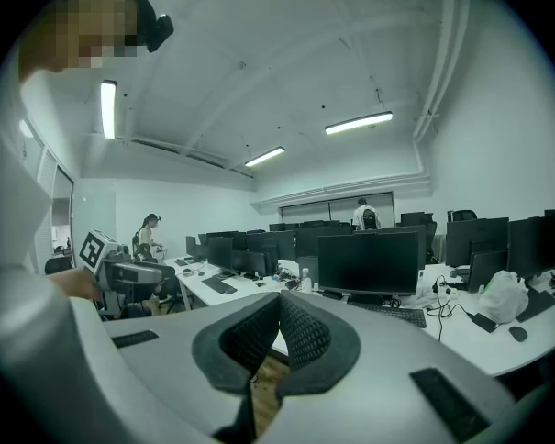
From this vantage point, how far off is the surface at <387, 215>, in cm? Approx. 300.1 cm.
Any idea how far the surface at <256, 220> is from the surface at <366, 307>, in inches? Approx. 189.9 in.
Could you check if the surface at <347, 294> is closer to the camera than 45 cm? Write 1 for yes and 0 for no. 0
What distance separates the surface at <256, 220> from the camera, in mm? Approx. 5225 mm.
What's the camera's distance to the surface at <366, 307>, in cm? Approx. 60.6 cm.
